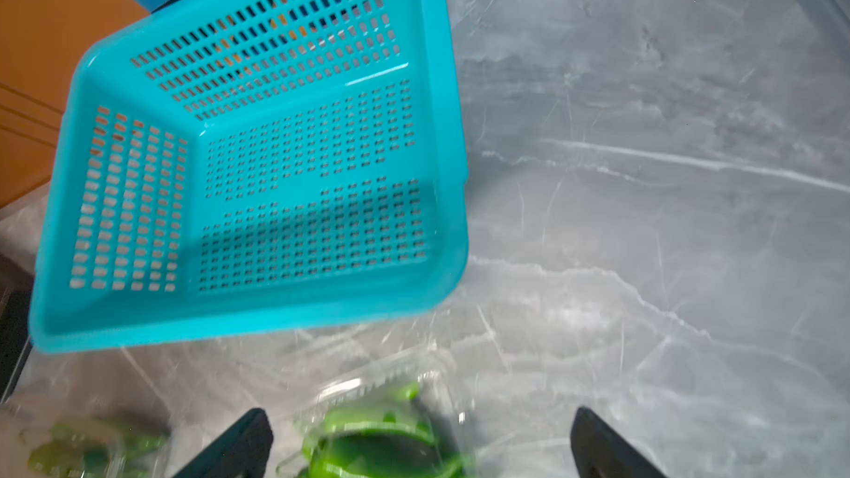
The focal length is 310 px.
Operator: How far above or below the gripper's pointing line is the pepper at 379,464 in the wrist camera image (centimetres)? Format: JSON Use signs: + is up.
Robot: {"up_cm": -14.2}
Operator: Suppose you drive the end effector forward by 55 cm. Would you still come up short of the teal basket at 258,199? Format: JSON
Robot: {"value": false}
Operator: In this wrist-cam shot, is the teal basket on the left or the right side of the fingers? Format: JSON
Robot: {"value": "left"}
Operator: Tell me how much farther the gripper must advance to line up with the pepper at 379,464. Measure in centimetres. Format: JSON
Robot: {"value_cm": 7.4}
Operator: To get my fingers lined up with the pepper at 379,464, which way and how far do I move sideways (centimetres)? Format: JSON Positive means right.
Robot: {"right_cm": -2.9}
